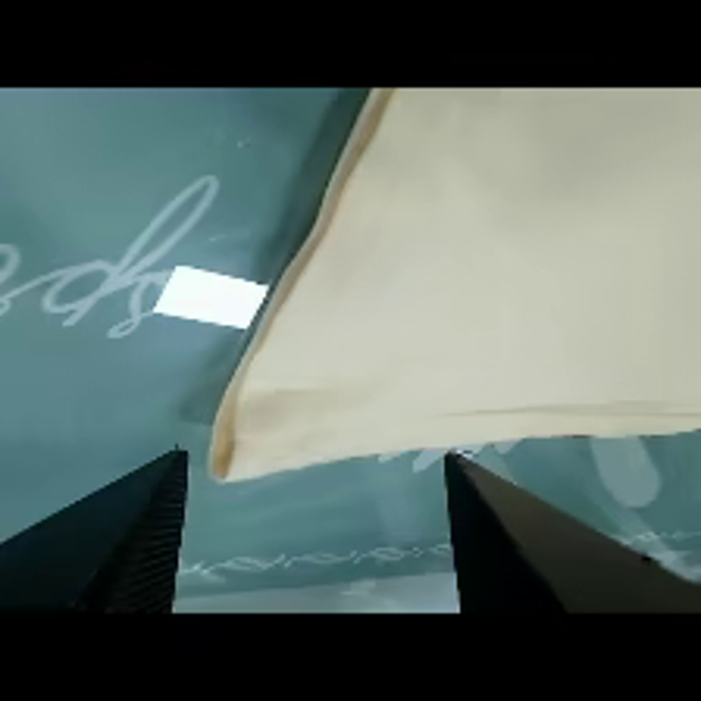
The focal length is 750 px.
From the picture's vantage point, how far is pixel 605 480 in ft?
1.259

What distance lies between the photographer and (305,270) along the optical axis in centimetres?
19.9

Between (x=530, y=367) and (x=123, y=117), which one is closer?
(x=123, y=117)

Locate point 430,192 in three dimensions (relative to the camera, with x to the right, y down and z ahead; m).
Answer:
(0.027, -0.045, 0.197)

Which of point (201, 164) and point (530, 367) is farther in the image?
point (530, 367)

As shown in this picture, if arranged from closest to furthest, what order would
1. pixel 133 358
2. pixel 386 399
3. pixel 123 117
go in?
pixel 123 117
pixel 133 358
pixel 386 399

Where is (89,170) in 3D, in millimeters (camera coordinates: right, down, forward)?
(-49, -40, 156)

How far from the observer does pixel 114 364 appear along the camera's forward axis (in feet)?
0.645

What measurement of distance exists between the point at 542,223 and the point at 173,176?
0.113 meters

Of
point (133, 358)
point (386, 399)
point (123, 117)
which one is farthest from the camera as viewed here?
point (386, 399)

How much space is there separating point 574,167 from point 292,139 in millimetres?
88

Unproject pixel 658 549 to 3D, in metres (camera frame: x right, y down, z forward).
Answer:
(0.223, 0.126, 0.504)

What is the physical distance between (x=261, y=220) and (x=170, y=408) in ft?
0.213

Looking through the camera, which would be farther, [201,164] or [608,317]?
[608,317]

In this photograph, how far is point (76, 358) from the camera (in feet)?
0.622

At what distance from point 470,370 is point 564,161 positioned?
8.1 centimetres

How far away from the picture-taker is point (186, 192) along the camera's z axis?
0.553 ft

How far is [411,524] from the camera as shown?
33.2 cm

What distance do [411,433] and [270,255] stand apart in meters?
0.110

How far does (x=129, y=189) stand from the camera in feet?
0.533

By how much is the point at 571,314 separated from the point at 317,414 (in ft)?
0.315

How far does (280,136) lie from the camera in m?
0.168

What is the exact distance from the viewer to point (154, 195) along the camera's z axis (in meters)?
0.166
